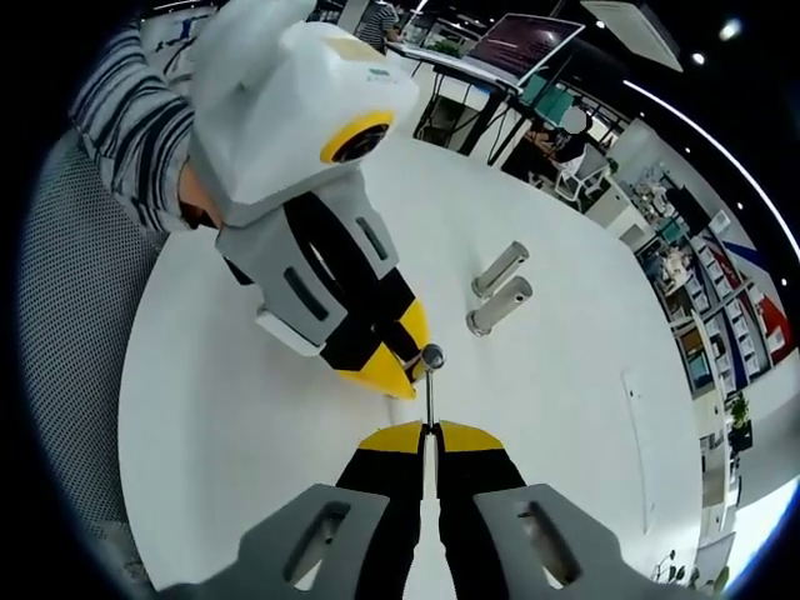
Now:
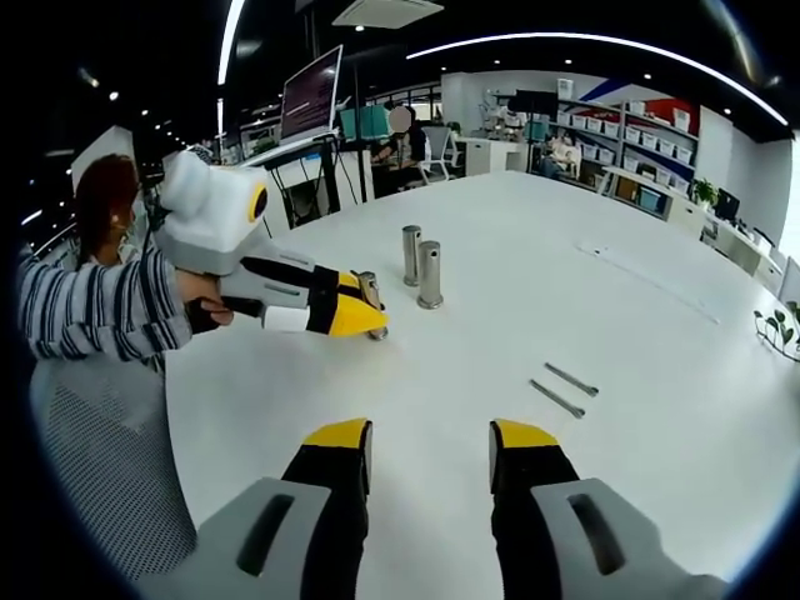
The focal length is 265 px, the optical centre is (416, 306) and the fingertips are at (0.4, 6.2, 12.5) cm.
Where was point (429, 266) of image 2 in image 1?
[506, 302]
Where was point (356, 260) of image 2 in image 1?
[449, 222]
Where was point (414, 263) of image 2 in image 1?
[495, 278]
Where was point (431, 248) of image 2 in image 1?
[522, 292]
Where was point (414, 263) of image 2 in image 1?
[495, 278]
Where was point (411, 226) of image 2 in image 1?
[521, 246]
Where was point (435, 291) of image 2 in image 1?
[491, 321]
